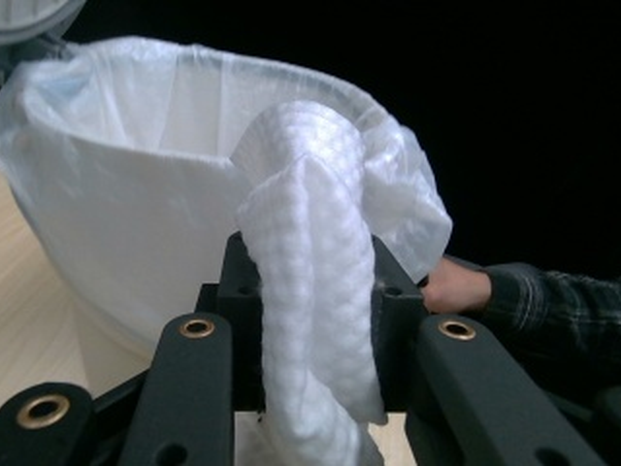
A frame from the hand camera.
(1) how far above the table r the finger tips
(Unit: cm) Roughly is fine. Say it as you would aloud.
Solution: twenty-five centimetres
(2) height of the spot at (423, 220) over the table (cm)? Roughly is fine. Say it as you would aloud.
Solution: twenty-one centimetres
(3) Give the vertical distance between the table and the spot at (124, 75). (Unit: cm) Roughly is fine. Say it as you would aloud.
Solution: twenty-one centimetres
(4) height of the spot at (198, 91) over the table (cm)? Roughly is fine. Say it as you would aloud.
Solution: twenty centimetres
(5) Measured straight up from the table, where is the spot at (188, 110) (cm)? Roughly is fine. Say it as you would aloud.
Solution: nineteen centimetres
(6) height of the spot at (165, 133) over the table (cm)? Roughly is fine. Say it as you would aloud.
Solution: seventeen centimetres
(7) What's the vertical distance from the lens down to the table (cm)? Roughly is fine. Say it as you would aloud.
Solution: thirty-two centimetres
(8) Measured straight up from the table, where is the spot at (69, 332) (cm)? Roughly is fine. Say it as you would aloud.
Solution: zero centimetres
